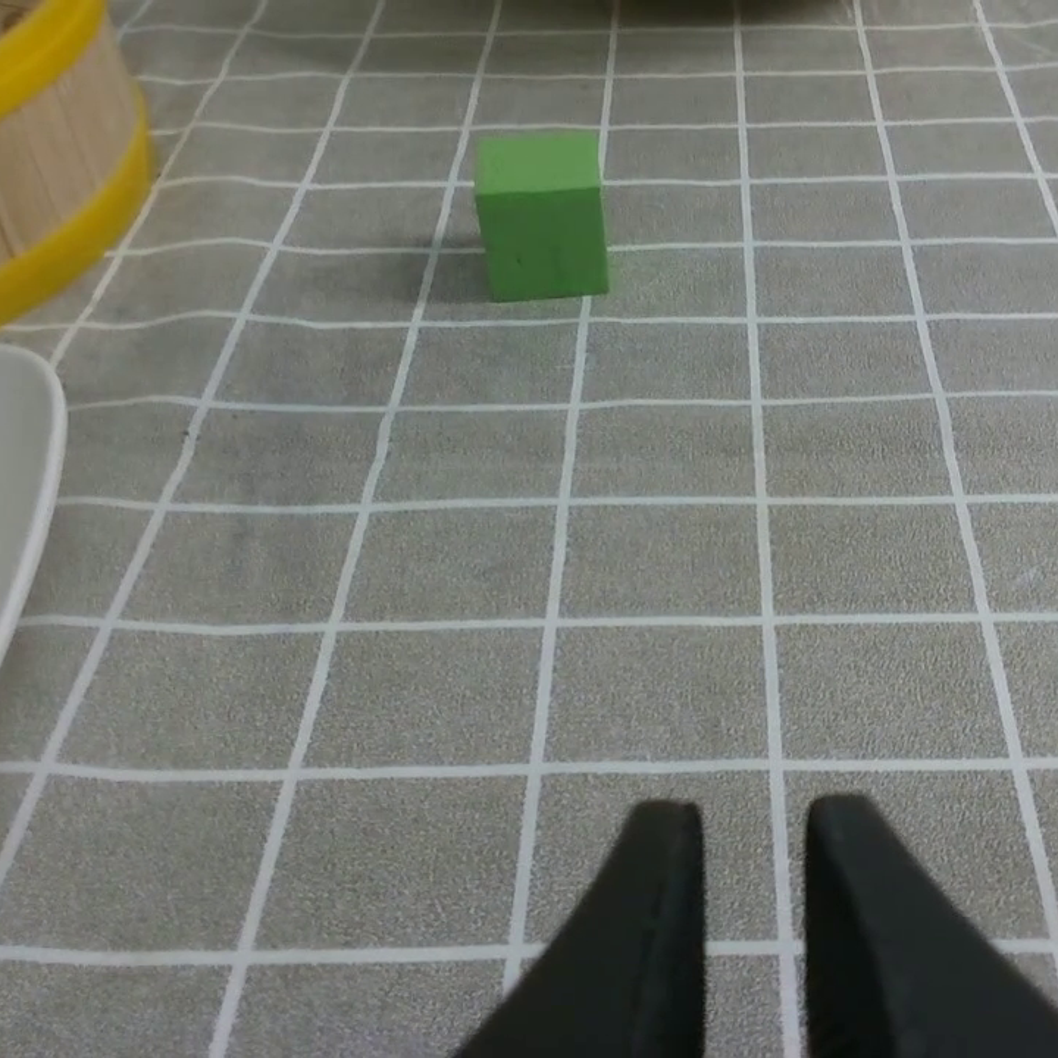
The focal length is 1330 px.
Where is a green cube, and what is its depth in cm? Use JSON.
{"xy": [542, 212], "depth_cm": 38.0}
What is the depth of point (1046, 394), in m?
0.36
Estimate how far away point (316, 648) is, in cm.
29.6
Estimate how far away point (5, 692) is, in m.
0.28
